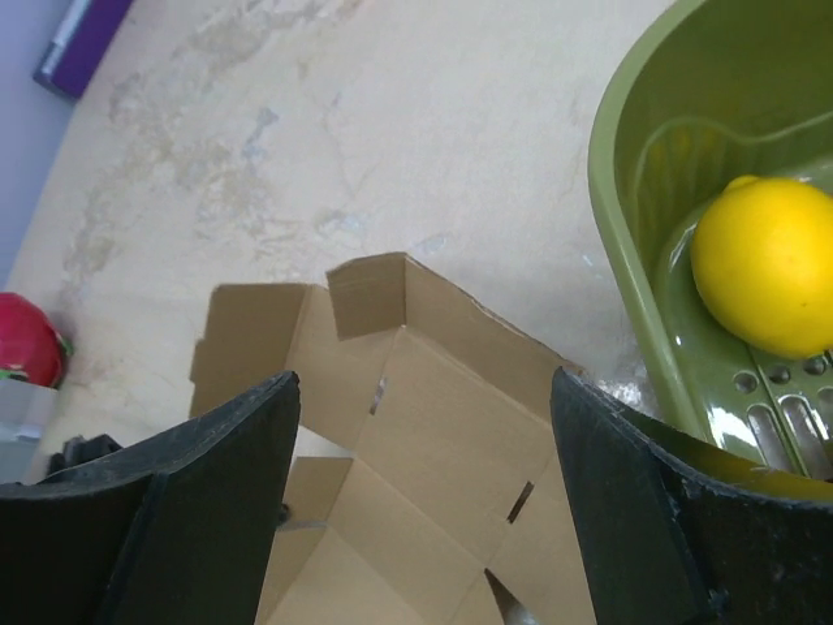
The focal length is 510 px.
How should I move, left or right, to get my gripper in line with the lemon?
right
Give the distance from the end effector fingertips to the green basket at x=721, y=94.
around 0.178 m
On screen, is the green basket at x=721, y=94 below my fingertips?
no
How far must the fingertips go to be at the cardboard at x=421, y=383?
around 0.150 m
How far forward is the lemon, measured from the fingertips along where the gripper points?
around 0.081 m
